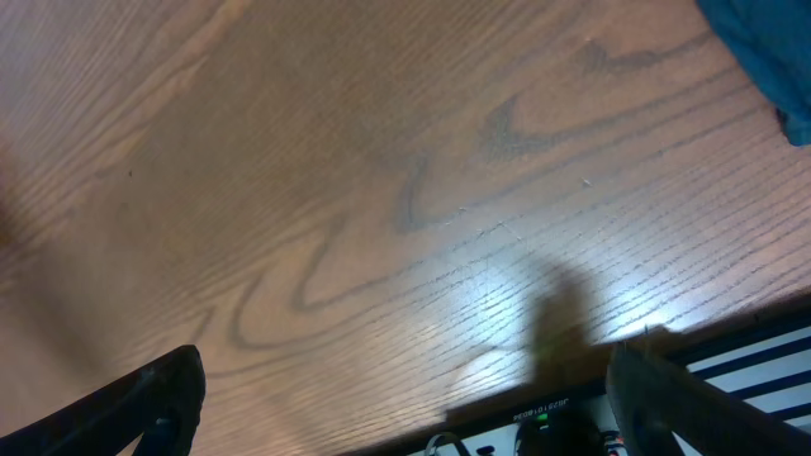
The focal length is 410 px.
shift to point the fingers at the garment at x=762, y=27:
190 mm to the right, then 77 mm up.
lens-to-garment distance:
216 mm.
